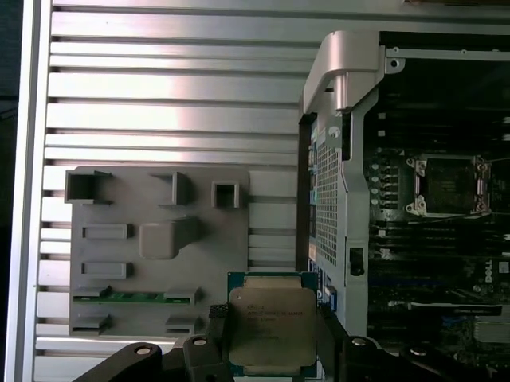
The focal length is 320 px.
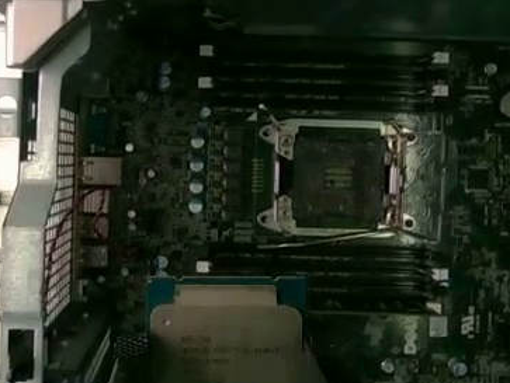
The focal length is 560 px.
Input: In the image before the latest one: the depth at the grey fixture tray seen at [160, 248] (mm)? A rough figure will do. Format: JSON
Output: {"estimate_mm": 249}
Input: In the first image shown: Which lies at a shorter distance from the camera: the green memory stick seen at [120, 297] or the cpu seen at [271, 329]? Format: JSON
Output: {"estimate": "cpu"}
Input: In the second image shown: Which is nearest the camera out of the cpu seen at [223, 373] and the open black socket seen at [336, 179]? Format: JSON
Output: {"estimate": "cpu"}
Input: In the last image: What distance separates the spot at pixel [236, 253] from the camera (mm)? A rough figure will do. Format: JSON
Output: {"estimate_mm": 364}
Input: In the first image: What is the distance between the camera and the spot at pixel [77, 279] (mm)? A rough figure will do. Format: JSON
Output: {"estimate_mm": 385}
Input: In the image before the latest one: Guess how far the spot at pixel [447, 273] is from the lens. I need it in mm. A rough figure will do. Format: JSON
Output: {"estimate_mm": 371}
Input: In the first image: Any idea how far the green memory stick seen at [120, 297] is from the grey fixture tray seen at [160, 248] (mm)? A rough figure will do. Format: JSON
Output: {"estimate_mm": 166}
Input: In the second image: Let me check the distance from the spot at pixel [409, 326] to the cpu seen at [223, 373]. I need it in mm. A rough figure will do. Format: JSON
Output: {"estimate_mm": 251}
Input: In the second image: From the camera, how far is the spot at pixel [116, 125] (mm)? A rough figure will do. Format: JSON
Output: {"estimate_mm": 352}
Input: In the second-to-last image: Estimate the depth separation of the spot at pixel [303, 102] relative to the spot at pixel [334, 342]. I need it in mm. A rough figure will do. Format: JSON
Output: {"estimate_mm": 235}
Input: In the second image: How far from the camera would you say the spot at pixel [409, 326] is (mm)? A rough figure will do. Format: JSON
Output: {"estimate_mm": 381}
